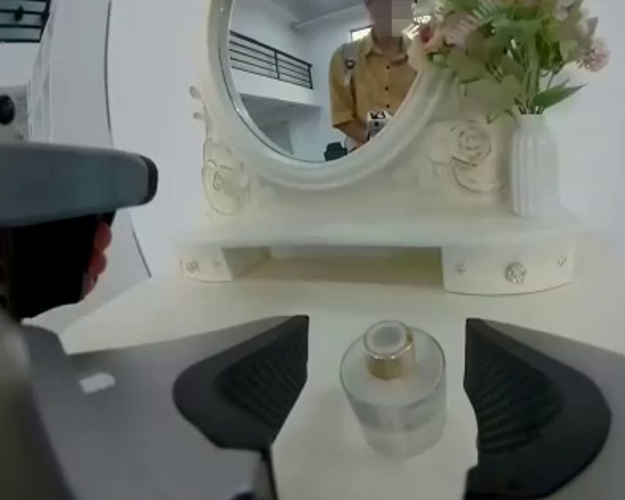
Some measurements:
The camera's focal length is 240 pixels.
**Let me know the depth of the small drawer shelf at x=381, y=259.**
about 41.4 centimeters

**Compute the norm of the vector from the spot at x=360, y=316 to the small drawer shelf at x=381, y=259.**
about 14.2 centimeters

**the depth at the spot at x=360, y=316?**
about 30.5 centimeters

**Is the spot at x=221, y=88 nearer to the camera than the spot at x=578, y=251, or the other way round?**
the spot at x=578, y=251

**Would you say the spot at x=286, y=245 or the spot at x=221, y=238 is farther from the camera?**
the spot at x=221, y=238

